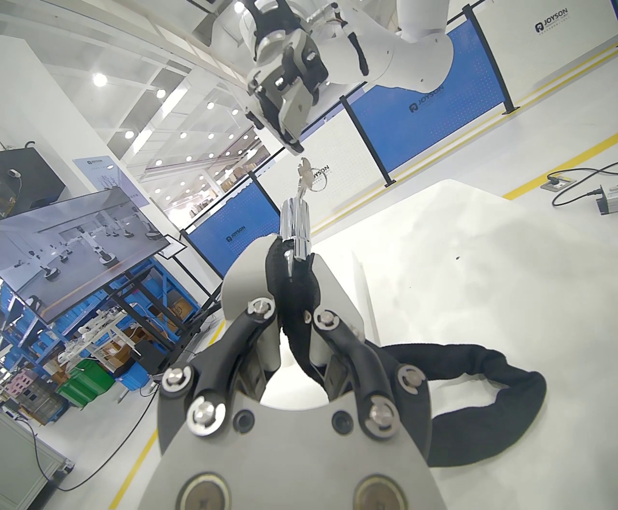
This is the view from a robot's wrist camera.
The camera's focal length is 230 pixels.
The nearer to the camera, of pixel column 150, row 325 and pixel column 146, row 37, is pixel column 150, row 325.
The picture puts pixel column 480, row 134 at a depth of 2.30 m.
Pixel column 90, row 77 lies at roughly 2.92 m from the camera.
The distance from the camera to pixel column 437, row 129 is 2.55 m.
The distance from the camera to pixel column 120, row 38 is 2.80 m.
